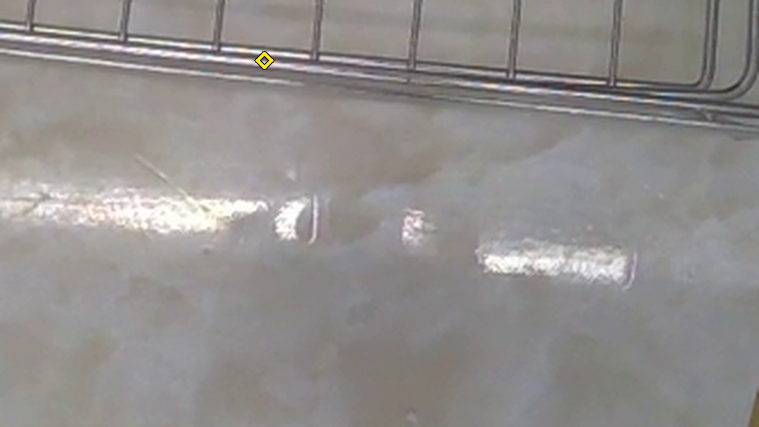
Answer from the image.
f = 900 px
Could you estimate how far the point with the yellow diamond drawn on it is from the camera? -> ~298 millimeters.
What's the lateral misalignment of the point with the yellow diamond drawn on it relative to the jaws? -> 14 millimeters to the left.
